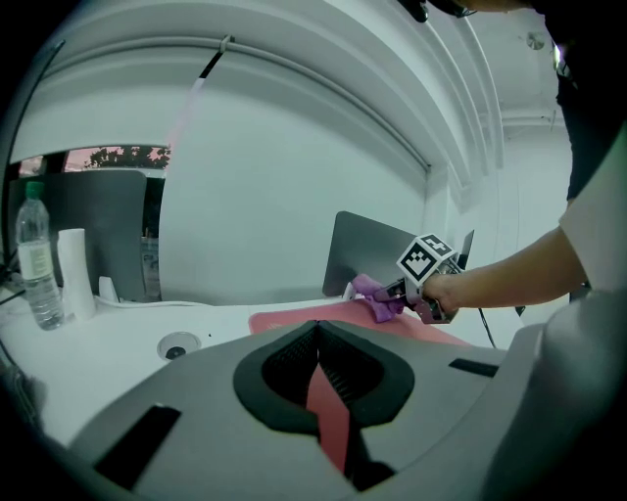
At what distance from the camera does the cloth at 370,293 appear in mm?
354
Compare the depth of pixel 384,337 and pixel 291,121; which is closer to the camera?
pixel 384,337
What depth does the camera see pixel 248,125 at in mm?
425
So how far away from us is pixel 279,227 in this picture in mm?
564
Judge whether pixel 257,239 lies more than 400 mm away from the camera. True or false?
true
Camera-to-pixel 341,192 range in mm?
678
From the camera, how far is pixel 313,246 in mm?
654
how far apart pixel 291,121 and the cloth at 370,293
Answer in mm.
700
